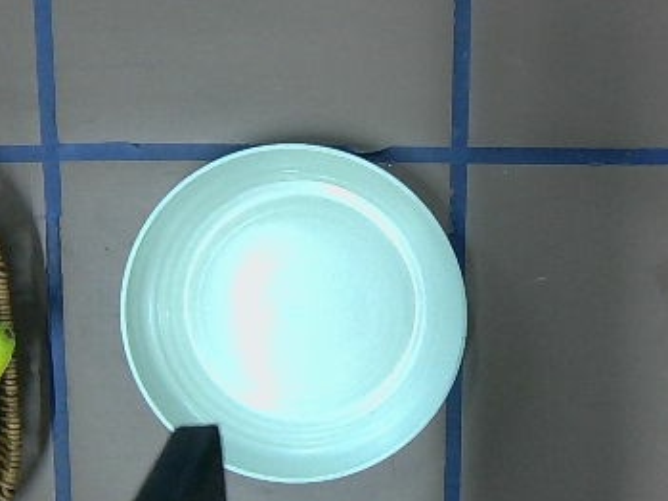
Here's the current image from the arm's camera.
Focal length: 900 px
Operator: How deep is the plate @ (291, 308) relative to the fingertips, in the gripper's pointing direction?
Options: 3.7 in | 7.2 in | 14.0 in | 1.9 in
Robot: 14.0 in
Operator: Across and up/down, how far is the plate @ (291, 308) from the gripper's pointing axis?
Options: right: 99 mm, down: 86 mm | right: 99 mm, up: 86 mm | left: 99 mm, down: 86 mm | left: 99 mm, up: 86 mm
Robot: left: 99 mm, down: 86 mm
